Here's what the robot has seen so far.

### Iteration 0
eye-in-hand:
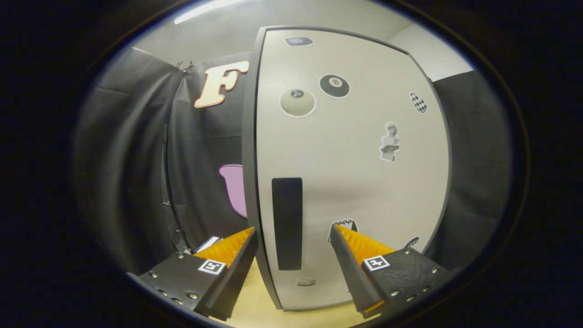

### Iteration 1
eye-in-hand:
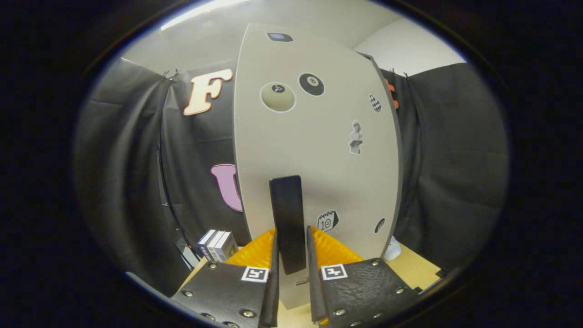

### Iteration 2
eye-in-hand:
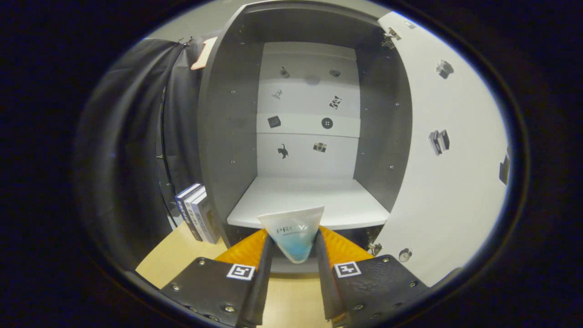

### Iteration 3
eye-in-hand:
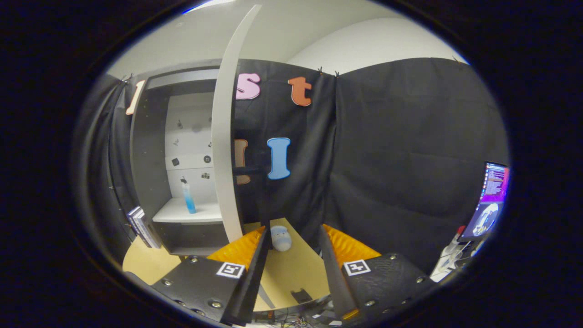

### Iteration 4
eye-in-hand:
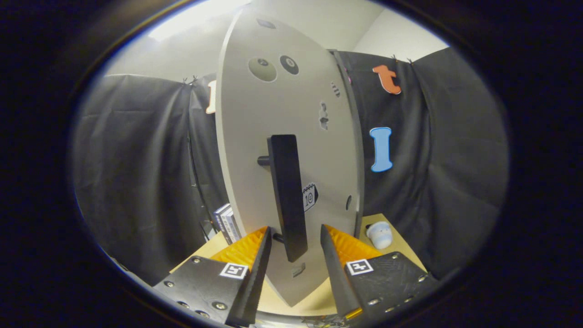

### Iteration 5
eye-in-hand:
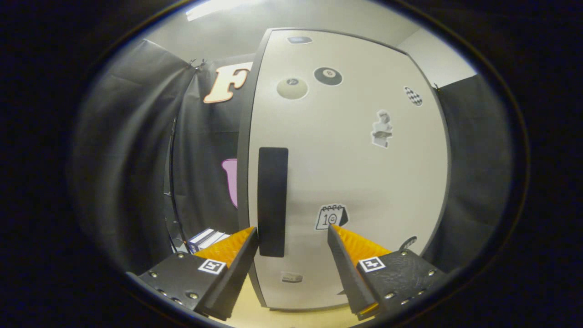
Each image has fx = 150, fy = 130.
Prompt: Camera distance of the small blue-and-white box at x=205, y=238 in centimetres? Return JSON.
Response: {"result_cm": 41.2}

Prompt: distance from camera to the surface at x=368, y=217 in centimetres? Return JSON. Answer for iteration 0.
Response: {"result_cm": 17.3}

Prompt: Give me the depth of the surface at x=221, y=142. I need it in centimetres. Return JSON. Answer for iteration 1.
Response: {"result_cm": 65.0}

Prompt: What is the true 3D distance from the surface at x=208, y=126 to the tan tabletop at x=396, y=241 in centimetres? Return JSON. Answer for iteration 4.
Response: {"result_cm": 135.7}

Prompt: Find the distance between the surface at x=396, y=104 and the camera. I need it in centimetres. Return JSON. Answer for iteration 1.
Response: {"result_cm": 78.1}

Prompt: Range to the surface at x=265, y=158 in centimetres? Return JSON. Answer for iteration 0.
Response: {"result_cm": 16.0}

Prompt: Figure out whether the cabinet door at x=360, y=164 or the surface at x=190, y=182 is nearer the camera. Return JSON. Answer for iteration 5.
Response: {"result": "cabinet door at x=360, y=164"}

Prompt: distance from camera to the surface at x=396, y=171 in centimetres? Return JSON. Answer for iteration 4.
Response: {"result_cm": 83.9}

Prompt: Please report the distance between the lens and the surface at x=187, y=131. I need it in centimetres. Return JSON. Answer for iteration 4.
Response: {"result_cm": 82.5}

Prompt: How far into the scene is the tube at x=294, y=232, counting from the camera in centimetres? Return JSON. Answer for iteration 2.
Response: {"result_cm": 11.7}

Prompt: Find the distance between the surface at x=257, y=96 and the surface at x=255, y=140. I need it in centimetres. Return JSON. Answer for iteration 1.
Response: {"result_cm": 6.1}

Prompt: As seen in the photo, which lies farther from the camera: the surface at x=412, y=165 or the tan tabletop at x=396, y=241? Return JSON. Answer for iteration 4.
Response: {"result": "surface at x=412, y=165"}

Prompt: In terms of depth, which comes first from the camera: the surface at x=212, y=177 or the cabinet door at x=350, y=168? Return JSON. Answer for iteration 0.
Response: {"result": "cabinet door at x=350, y=168"}

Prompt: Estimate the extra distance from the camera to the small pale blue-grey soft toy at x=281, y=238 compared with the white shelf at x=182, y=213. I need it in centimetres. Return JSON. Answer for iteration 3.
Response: {"result_cm": 26.6}

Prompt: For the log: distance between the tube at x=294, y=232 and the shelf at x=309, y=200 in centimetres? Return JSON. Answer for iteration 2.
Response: {"result_cm": 23.5}

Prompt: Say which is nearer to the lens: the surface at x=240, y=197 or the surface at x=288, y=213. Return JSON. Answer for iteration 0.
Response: {"result": "surface at x=288, y=213"}

